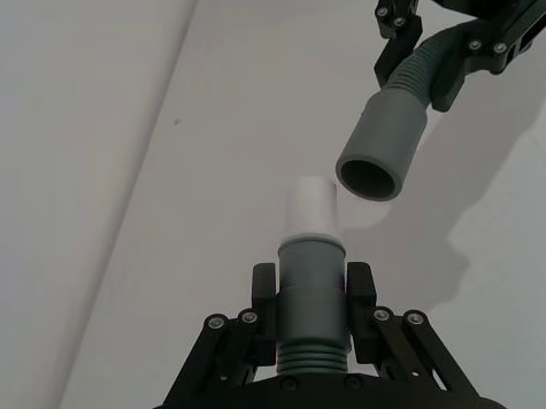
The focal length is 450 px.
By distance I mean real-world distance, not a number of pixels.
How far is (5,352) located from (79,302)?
73mm

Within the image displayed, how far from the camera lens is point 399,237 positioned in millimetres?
320

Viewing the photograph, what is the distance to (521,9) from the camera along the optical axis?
175mm

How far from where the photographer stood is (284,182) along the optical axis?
1.313ft

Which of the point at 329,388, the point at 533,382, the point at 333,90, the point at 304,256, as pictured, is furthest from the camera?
the point at 333,90

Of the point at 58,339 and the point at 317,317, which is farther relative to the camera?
the point at 58,339

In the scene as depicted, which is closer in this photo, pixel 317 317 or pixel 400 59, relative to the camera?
pixel 317 317

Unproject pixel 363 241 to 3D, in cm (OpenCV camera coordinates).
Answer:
(6.7, 2.8, 32.9)

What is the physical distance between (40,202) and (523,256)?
0.361 meters

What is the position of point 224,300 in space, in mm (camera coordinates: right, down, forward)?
(-35, 70, 330)

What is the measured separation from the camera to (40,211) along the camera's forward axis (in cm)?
37.0

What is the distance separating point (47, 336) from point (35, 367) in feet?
0.081

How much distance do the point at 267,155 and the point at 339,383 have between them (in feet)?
1.109

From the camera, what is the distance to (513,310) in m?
0.261

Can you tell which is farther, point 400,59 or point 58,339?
point 58,339

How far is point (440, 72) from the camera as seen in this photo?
185 millimetres

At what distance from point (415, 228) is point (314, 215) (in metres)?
0.182

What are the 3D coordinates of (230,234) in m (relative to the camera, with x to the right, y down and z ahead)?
(-0.035, 0.025, 0.376)

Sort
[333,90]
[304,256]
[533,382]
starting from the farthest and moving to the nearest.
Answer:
[333,90], [533,382], [304,256]

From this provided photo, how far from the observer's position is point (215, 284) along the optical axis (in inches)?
13.52

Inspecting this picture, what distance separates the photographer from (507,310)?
26.2 centimetres

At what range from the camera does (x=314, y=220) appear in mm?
160

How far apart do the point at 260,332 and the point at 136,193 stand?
340mm
